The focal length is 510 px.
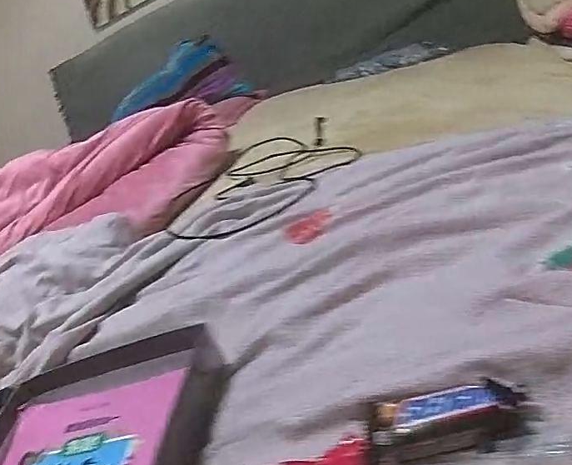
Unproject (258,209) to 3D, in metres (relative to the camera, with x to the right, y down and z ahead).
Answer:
(-0.037, -0.031, 0.680)

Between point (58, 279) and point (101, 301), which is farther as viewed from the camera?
point (58, 279)

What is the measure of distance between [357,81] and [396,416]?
5.206ft

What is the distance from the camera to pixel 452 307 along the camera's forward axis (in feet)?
1.029

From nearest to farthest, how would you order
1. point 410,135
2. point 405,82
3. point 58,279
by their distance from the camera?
point 58,279 < point 410,135 < point 405,82

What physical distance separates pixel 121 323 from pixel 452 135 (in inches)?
20.97

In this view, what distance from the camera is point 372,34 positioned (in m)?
1.937

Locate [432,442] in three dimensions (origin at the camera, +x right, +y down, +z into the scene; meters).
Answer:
(0.065, 0.094, 0.208)

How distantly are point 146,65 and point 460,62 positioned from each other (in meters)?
1.424

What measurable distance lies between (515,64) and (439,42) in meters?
0.747

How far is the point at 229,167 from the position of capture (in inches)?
42.41

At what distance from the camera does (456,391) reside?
22.0 cm

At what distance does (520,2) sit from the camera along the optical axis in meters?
1.714

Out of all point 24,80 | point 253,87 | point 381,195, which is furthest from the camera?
point 24,80

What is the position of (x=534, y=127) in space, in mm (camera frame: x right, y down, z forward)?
(320, -160, 628)

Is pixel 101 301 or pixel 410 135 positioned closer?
pixel 101 301

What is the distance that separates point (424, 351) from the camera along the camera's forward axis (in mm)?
280

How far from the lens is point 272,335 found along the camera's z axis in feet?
1.200

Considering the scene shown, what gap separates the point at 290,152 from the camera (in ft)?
3.165

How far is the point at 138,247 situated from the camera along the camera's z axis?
686mm

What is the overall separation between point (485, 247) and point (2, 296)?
23.46 inches

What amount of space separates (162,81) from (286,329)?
1.988 metres

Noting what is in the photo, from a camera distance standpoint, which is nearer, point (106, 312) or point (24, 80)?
point (106, 312)
